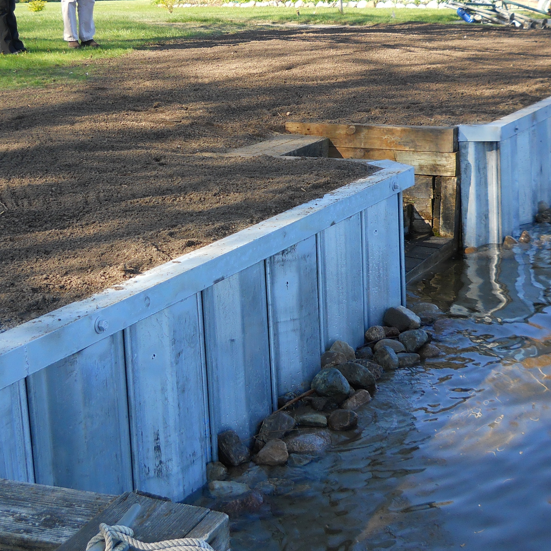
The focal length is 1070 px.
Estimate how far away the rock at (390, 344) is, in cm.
493.0
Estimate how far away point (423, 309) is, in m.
5.807
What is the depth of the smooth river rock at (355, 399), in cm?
440.9
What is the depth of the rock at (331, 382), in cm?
464.0
